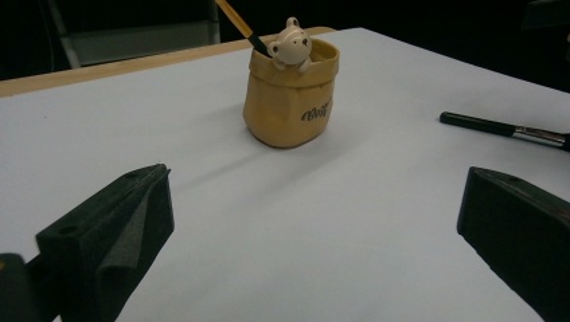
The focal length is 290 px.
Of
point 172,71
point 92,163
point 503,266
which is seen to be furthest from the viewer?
point 172,71

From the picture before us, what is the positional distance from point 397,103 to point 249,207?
24.3cm

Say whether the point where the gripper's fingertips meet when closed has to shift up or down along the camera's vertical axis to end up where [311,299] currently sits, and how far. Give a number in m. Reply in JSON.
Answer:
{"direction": "down", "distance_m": 0.069}

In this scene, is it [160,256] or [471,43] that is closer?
[160,256]

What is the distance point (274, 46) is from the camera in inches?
8.13

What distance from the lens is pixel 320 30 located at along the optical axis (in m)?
0.654

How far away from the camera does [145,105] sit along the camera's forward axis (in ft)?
1.014

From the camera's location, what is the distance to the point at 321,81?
240 millimetres

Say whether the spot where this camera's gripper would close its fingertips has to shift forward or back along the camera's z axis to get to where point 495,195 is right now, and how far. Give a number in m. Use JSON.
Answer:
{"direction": "back", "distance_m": 0.038}

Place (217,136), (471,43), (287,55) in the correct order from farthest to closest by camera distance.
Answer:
(471,43)
(217,136)
(287,55)

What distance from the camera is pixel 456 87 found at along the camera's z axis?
411mm

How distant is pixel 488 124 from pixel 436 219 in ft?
0.554

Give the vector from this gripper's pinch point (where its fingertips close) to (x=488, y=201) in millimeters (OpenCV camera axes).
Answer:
(45, 3, -36)

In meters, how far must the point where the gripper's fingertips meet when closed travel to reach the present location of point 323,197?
0.113

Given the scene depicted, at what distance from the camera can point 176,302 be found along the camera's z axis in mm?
153

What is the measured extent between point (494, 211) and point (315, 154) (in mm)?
192

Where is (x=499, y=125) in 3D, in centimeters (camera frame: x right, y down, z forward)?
(23.0, -3.9, 31.2)

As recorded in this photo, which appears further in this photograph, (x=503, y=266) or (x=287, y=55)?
(x=287, y=55)

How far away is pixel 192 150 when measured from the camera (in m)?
0.255

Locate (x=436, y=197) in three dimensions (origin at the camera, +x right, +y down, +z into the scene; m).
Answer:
(0.121, 0.029, 0.234)

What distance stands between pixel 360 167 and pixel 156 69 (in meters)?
0.293

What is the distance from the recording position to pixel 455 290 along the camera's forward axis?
0.564 feet

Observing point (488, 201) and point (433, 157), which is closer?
point (488, 201)

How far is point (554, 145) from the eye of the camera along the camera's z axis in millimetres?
305

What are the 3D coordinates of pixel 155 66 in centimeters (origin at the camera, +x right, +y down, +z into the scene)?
(-19.4, -14.2, 43.2)

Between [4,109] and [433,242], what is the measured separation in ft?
1.302

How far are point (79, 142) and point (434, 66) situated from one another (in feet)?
1.631
